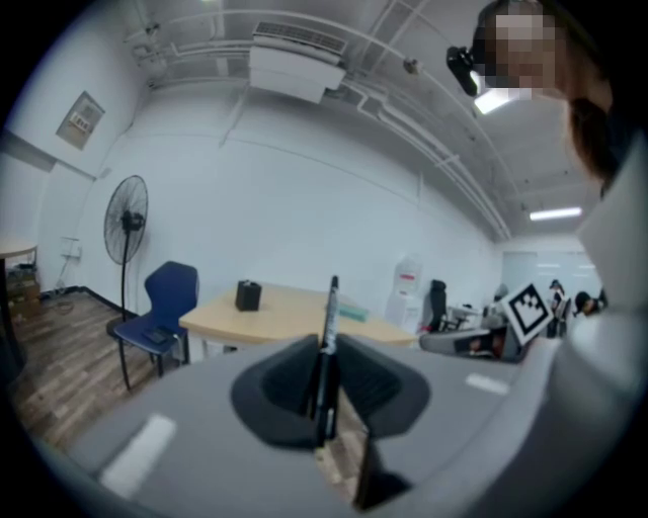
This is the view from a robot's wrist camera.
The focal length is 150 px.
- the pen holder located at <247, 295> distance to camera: 0.58m
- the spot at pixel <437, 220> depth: 2.12m
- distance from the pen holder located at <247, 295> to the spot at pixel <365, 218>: 1.47m
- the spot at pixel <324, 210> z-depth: 1.52m
